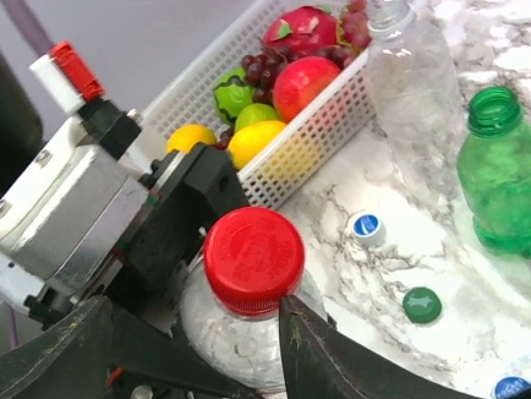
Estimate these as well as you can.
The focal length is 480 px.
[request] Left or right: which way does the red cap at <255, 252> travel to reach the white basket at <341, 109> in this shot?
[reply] right
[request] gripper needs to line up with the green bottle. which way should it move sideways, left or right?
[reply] right
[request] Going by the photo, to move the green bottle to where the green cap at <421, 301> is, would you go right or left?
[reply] left
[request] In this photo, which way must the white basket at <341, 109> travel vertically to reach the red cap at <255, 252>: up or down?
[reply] down
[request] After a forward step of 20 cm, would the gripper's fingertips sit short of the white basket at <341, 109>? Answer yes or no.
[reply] yes
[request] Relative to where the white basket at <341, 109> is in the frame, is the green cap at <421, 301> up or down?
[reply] down
